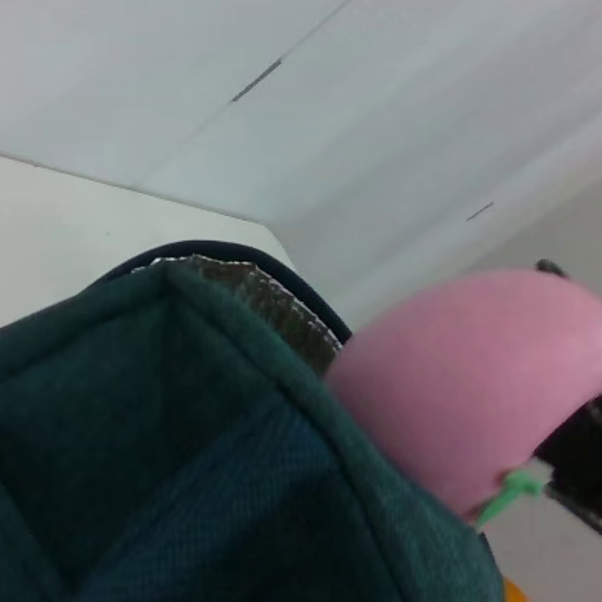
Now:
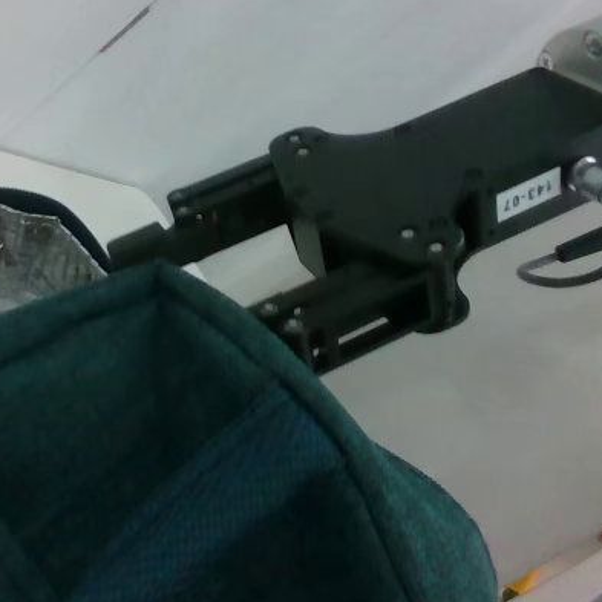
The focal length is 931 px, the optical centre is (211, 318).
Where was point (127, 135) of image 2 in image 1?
[253, 176]
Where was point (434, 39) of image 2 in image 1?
[564, 80]
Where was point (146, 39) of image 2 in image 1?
[276, 88]
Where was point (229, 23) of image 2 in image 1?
[356, 72]
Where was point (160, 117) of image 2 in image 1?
[285, 158]
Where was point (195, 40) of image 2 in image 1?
[323, 88]
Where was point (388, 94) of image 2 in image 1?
[515, 133]
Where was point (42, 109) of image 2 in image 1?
[175, 154]
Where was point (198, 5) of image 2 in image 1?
[327, 56]
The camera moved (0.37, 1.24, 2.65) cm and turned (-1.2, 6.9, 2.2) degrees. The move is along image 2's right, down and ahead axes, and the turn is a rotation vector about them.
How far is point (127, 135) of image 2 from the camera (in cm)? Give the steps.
In image 1: (253, 176)
Lens distortion: small
With the camera's turn undone = (253, 176) rotated by (1.2, -6.9, -2.2) degrees = (135, 156)
Disparity in y = 156 - 135 = 21 px
Pixels from centre = 156 - 318 = -162 px
Depth = (focal length * move down - pixels from centre * move ahead) / disparity = (931 * 1.24 - (-162) * 2.65) / 21 = (1154.44 - (-429.3)) / 21 = 1583.74 / 21 = 75.4 cm
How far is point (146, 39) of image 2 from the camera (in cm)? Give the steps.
In image 1: (276, 88)
Lens distortion: small
With the camera's turn undone = (276, 88) rotated by (1.2, -6.9, -2.2) degrees = (155, 67)
Disparity in y = 67 - 39 = 28 px
Pixels from centre = 67 - 318 = -251 px
Depth = (focal length * move down - pixels from centre * move ahead) / disparity = (931 * 1.24 - (-251) * 2.65) / 28 = (1154.44 - (-665.15)) / 28 = 1819.59 / 28 = 65.0 cm
